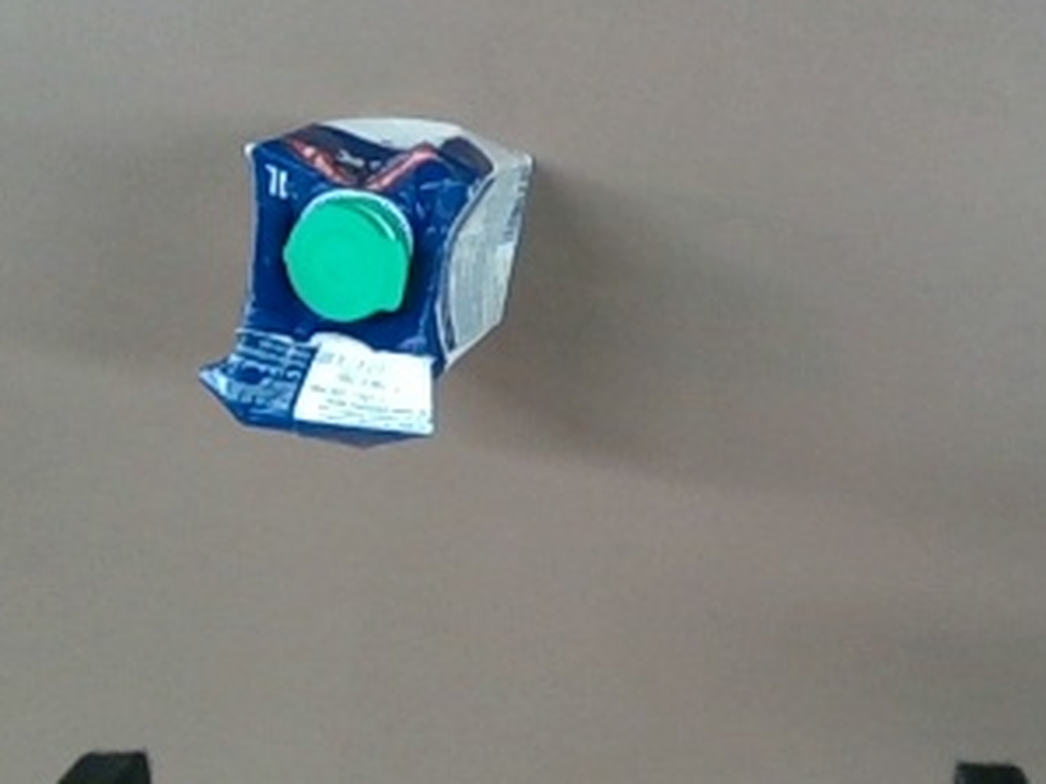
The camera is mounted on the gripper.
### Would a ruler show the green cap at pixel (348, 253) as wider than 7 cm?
no

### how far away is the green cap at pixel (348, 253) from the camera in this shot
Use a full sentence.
The distance between the lens and the green cap at pixel (348, 253) is 36.3 cm.

